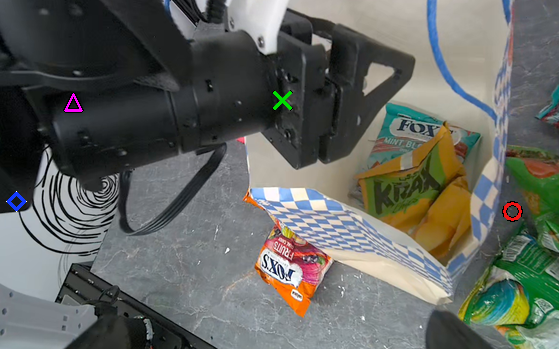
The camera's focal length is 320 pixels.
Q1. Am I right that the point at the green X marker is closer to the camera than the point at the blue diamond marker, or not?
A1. No.

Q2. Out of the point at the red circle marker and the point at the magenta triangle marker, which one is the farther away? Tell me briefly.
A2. The point at the red circle marker, it's more distant.

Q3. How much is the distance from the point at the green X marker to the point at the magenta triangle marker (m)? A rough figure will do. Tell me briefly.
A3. About 0.10 m apart.

